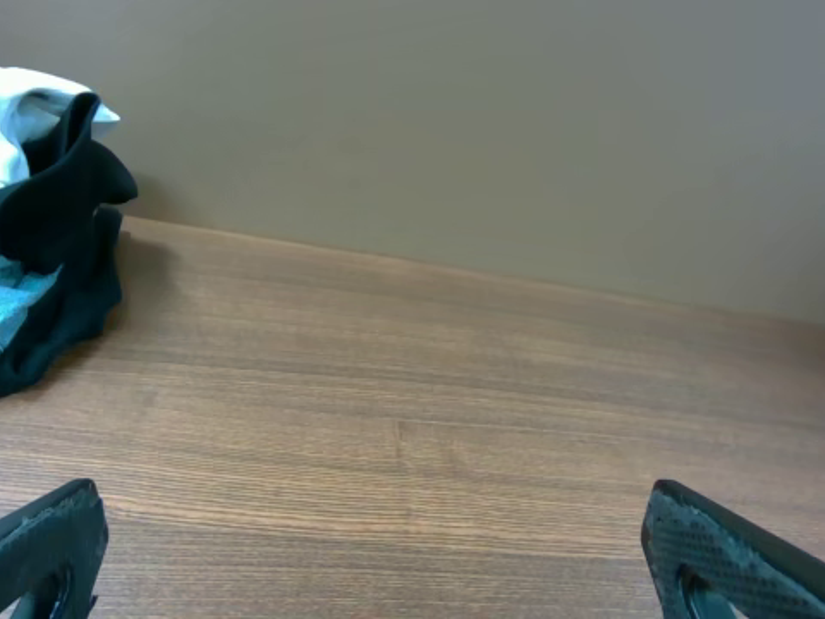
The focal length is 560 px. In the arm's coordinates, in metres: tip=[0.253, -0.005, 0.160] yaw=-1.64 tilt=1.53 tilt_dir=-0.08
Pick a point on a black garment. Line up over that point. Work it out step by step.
Black garment: at (21, 224)
Going straight down, the gripper lands: below the image
Offset right in the image ≈ -0.216 m
Offset up in the image ≈ 0.273 m
Image right, in the arm's axes = (cos(yaw), sin(yaw)) = (cos(-1.64), sin(-1.64)) = (-0.069, -0.998)
Image up, in the arm's axes = (-sin(yaw), cos(yaw)) = (0.998, -0.069)
Move = offset right × image right + offset up × image up = -0.216 × (-0.069, -0.998) + 0.273 × (0.998, -0.069) = (0.287, 0.197) m
Goal = tip + move = (0.253, -0.005) + (0.287, 0.197) = (0.540, 0.192) m
Length of the move = √(0.287² + 0.197²) = 0.348 m
Lined up before moving (within 0.02 m)? 0.348 ≥ 0.02, so no
